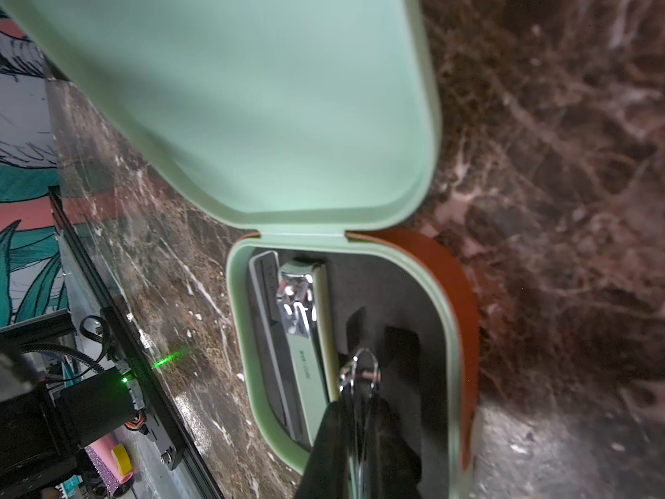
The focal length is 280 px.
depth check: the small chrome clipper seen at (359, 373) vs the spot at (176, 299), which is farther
spot at (176, 299)
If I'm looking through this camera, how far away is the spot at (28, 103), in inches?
15.1
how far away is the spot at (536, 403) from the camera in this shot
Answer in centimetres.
7.7
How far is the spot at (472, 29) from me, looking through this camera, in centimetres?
6.9
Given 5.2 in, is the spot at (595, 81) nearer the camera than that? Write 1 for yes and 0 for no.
1
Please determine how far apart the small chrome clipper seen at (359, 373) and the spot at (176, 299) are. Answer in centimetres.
19.4
